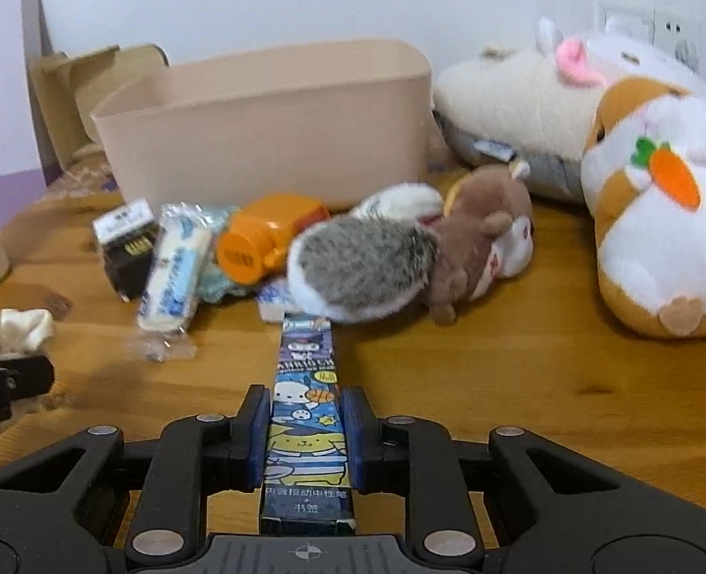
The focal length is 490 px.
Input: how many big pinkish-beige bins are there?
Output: just one
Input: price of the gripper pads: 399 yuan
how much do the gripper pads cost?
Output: the gripper pads cost 399 yuan.
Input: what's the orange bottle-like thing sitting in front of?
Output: it's in front of the big pinkish-beige bin.
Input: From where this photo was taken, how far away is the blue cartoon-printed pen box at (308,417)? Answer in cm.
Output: 11.8cm
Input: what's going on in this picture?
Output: a black gripper is closed around a narrow cartoon-printed box above a wooden surface, with plush toys, small packages and a big pinkish-beige bin behind it.
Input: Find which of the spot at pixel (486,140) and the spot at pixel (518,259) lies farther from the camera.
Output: The spot at pixel (486,140)
